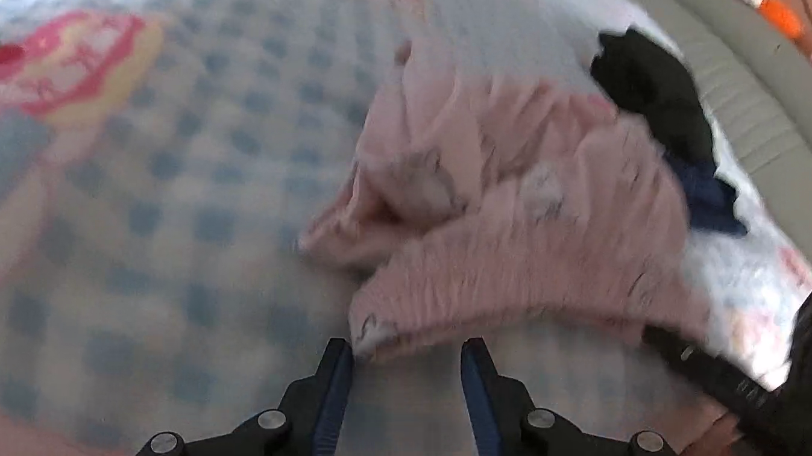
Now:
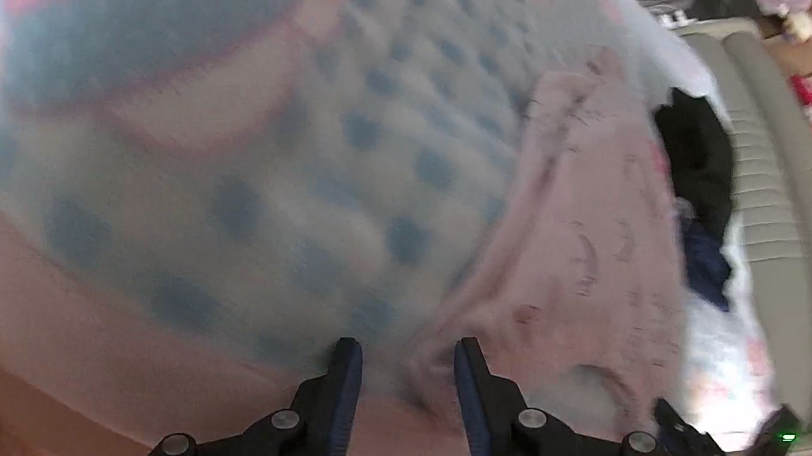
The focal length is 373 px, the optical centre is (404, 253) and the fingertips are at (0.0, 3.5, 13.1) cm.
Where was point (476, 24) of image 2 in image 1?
[290, 61]
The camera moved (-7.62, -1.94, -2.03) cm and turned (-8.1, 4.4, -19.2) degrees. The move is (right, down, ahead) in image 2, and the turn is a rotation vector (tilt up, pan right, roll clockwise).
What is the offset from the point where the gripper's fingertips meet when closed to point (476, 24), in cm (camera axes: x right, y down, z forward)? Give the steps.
Match in image 1: (290, 61)
Lens distortion: too large to triangulate
Depth ≈ 18.9 cm
Right of the camera ≈ 4.3 cm
Down from the camera ≈ -13.7 cm
From the fingertips = (right, down, depth) - fingertips = (4.3, -13.7, 18.9) - (0.0, 3.5, 13.1) = (4.3, -17.2, 5.8) cm
If I closed now, would that point be between the fingertips? no
